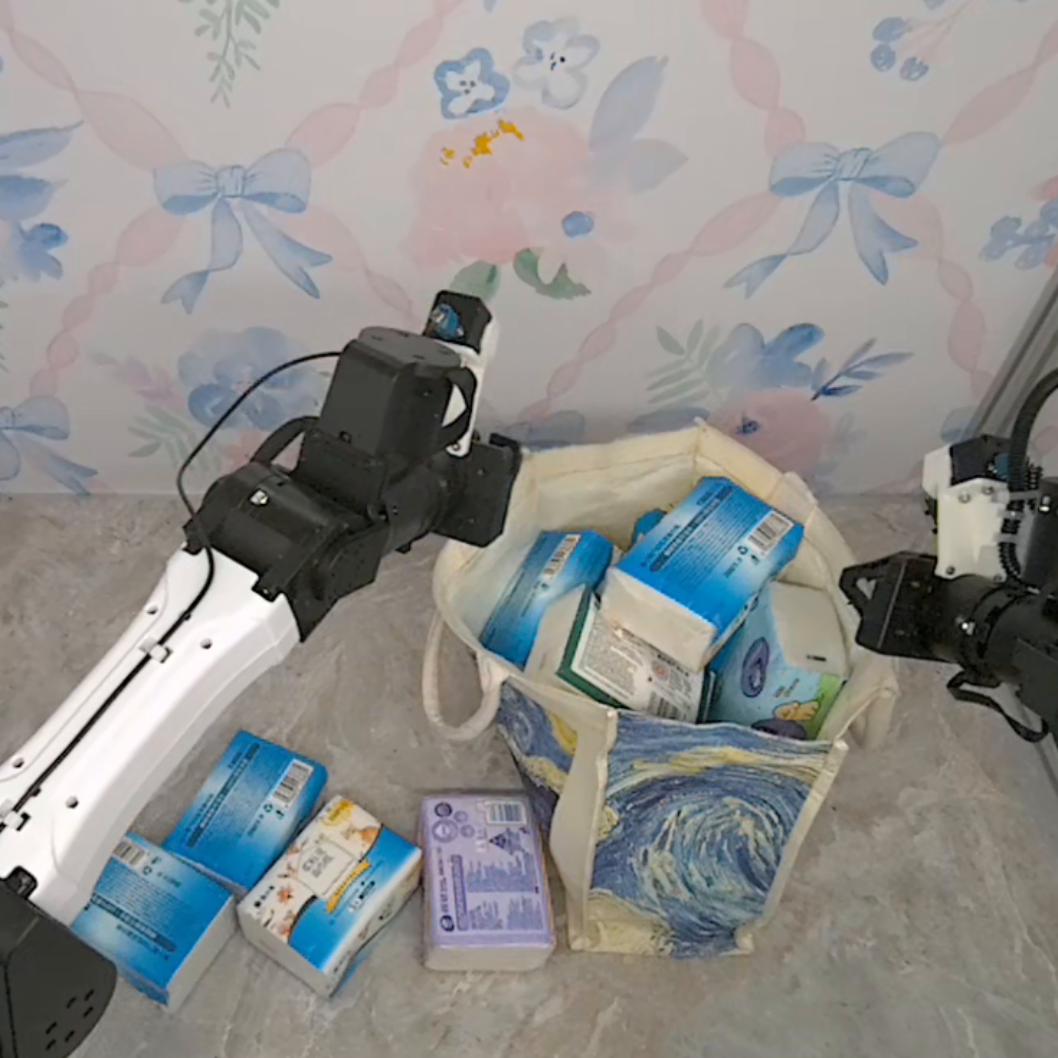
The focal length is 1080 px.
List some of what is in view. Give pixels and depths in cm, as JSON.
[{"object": "purple tissue pack", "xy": [482, 839], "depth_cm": 91.1}]
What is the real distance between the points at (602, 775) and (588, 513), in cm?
27.1
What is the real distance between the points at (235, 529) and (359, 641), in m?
0.573
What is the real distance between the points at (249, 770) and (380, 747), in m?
0.154
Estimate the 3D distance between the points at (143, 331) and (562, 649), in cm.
57.5
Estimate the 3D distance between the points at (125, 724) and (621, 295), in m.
0.787
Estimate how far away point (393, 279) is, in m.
1.050
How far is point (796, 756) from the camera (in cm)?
70.2
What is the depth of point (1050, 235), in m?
1.015
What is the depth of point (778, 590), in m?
0.837
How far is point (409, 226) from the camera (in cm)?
101.6
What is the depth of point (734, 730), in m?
0.700
